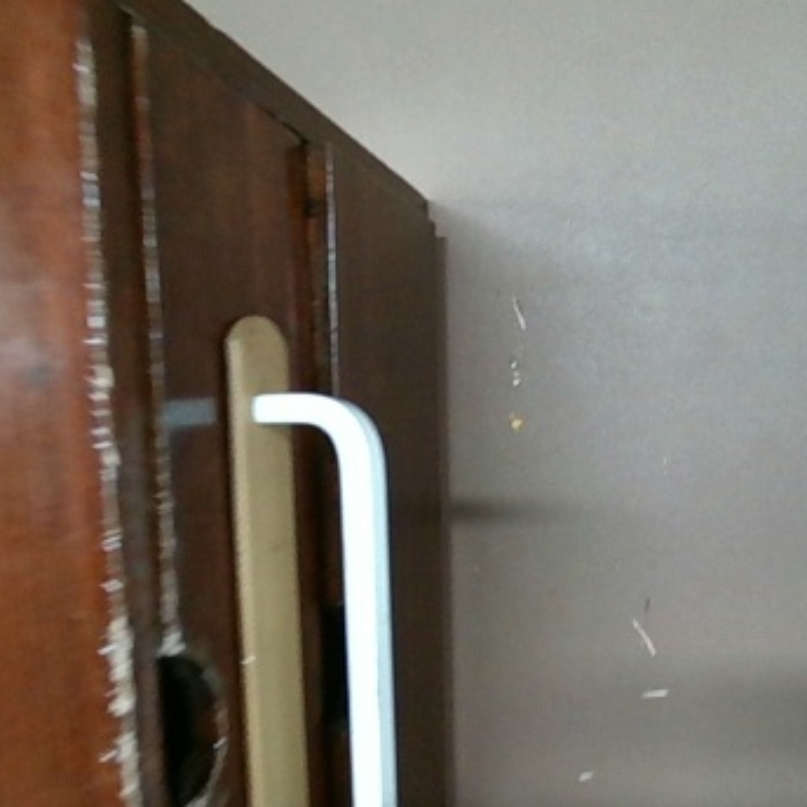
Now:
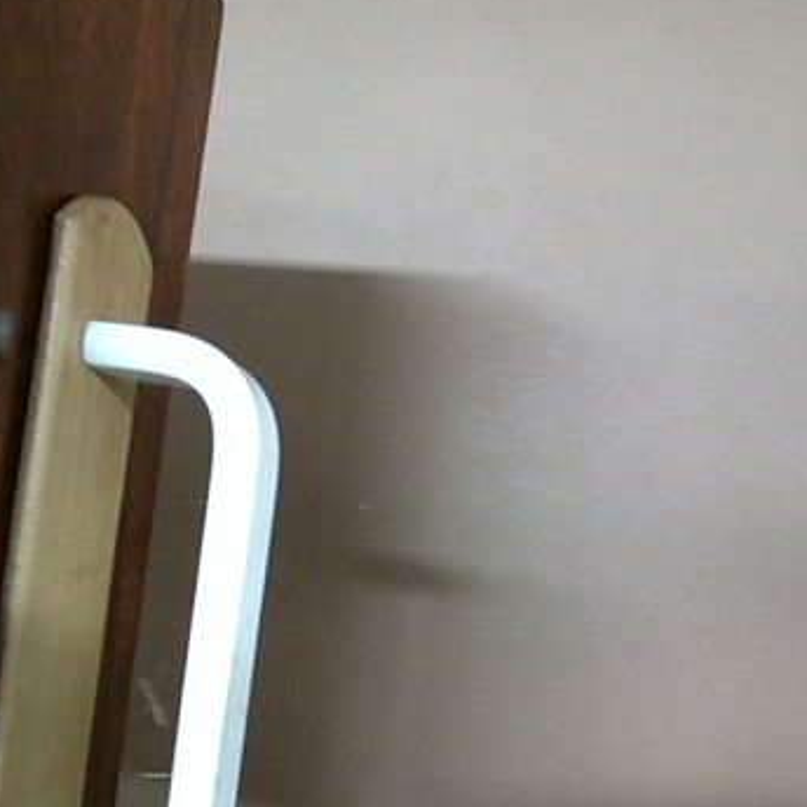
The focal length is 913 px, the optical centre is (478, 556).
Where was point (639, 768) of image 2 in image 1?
out of view
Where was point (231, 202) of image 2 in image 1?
[659, 214]
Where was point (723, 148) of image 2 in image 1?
out of view
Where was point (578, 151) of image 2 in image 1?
out of view
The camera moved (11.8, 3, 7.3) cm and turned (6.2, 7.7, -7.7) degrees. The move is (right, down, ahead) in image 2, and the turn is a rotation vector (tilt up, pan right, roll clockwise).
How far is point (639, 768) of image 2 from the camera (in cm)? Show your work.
Match in image 1: out of view, so can't triangulate
Depth ≈ 27.5 cm
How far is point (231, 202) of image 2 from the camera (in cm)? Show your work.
Match in image 1: (659, 214)
Lens distortion: small
Without the rotation = (659, 214) rotated by (-6.2, -7.7, 7.7) degrees = (566, 346)
Shift in x = 566 - 231 = 335 px
Pixels from centre = 566 - 478 = 88 px
Depth = (focal length * move right - pixels from centre * move ahead) / shift = (913 * 11.8 - 88 * 7.3) / 335 = (10773.4 - 642.4) / 335 = 10131 / 335 = 30.2 cm
